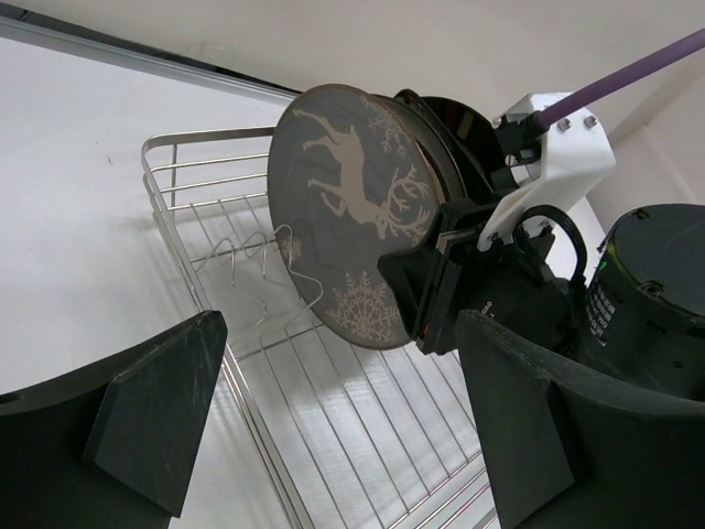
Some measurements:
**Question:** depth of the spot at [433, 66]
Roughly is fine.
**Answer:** 667 millimeters

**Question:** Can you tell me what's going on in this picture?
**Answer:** A black robotic gripper is at a group of dark round plates standing in a metal wire rack, the front one decorated with a reindeer and snowflakes.

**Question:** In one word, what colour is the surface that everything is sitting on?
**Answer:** White.

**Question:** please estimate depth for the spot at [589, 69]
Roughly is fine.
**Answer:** 729 millimeters

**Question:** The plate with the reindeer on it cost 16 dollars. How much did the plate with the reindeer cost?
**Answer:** It cost 16 dollars.

